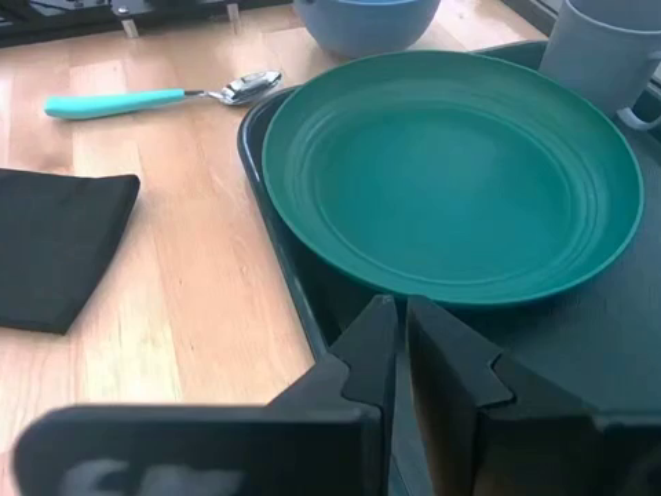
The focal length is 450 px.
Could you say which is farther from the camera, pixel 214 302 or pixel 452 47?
pixel 452 47

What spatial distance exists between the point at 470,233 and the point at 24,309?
0.906ft

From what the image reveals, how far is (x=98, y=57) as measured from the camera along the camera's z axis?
449 mm

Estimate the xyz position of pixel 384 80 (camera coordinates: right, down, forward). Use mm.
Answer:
(46, -140, 372)

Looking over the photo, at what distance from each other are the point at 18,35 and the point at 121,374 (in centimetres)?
40.1

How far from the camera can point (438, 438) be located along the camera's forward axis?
0.264 ft

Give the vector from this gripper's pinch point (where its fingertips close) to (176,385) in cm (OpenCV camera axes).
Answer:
(-9.9, 5.5, 13.6)

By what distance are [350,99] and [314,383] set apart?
12.91 inches

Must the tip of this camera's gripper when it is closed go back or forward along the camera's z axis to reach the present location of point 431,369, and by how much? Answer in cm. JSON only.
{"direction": "back", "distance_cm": 2.5}

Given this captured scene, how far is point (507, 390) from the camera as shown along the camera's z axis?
61 millimetres

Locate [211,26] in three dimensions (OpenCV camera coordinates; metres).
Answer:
(-0.127, -0.237, 0.485)

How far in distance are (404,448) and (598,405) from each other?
106 millimetres

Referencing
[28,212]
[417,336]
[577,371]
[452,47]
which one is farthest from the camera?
[452,47]

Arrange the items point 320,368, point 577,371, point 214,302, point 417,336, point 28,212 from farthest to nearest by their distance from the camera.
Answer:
point 28,212
point 214,302
point 577,371
point 417,336
point 320,368

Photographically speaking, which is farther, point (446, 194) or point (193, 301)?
point (446, 194)

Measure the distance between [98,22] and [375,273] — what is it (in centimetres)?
41.5

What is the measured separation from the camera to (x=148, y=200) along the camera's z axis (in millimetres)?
328

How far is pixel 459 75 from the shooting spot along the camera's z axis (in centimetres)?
37.0

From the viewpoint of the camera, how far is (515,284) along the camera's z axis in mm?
267

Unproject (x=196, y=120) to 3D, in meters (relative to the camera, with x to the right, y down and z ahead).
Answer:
(-0.112, -0.107, 0.384)

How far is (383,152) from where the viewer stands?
0.35 meters

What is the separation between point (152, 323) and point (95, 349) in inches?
1.25

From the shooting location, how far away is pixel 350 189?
12.76 inches

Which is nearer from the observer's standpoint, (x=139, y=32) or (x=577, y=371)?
(x=577, y=371)

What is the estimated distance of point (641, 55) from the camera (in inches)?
12.12

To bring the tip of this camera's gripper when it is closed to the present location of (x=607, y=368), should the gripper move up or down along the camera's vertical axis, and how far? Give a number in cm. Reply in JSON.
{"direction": "down", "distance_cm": 4.9}

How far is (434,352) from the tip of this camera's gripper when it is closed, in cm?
2.8
